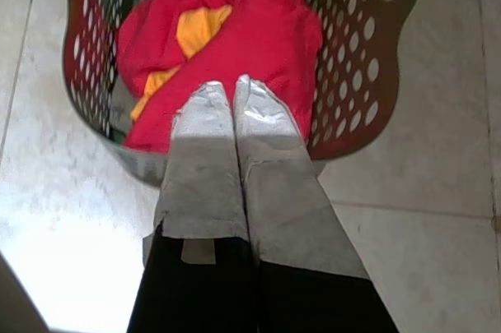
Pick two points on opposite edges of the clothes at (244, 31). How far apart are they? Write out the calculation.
Real size: about 25.2 cm
Edge pixels: (118, 43), (321, 25)
Apparent size = sqrt((321 - 118)^2 + (43 - 25)^2) = 204 px
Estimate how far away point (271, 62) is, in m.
0.577
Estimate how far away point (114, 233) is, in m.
0.691
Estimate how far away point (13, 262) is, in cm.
66.8
